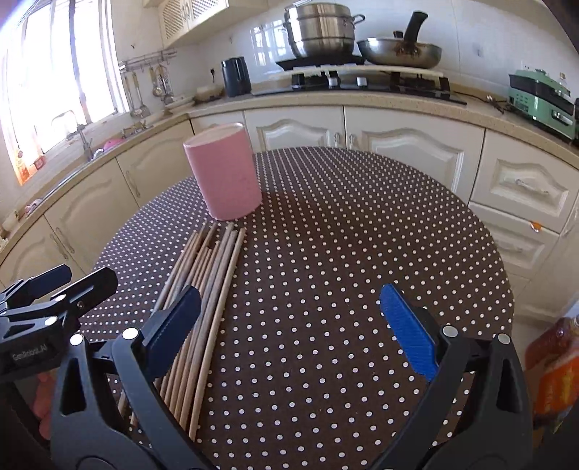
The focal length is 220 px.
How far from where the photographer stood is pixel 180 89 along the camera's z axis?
4.328 feet

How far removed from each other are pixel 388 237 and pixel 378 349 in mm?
124

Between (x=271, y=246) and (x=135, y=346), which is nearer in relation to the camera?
(x=135, y=346)

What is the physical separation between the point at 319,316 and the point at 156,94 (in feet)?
5.677

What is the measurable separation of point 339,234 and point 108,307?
11.77 inches

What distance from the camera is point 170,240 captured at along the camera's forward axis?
0.279 m

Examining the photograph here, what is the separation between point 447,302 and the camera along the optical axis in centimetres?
14.8

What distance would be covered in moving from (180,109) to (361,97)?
1.260 meters

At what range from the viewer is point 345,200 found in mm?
289

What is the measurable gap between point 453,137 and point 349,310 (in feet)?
1.778

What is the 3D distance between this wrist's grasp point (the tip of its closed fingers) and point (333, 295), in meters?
0.069

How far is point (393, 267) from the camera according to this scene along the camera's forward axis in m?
0.193

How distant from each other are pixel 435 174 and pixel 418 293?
0.510m

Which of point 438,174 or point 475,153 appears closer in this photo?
point 475,153

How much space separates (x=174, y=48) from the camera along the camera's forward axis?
3.646 ft

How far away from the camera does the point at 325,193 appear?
30.9 centimetres

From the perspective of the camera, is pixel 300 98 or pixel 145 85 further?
pixel 145 85

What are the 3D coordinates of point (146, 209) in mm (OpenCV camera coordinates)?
(-279, -26, 365)

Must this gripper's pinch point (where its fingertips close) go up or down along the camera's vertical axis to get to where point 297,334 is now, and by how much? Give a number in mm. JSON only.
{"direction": "down", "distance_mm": 51}

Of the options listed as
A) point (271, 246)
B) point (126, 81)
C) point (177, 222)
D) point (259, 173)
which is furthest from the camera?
point (126, 81)

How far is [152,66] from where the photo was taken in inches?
41.56

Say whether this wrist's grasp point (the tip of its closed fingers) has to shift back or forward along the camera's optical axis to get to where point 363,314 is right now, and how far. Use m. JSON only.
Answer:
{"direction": "forward", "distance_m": 0.033}

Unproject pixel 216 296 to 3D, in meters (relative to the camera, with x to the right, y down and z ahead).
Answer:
(-0.070, 0.070, 0.194)

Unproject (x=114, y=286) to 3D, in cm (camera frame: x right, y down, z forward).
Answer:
(-11.5, 4.1, 10.6)

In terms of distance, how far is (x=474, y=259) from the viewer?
0.172 m

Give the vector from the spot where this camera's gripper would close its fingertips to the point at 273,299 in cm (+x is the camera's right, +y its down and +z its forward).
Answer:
(-1.7, 3.2, 6.0)

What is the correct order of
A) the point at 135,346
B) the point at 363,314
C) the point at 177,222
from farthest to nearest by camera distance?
the point at 177,222 > the point at 363,314 > the point at 135,346
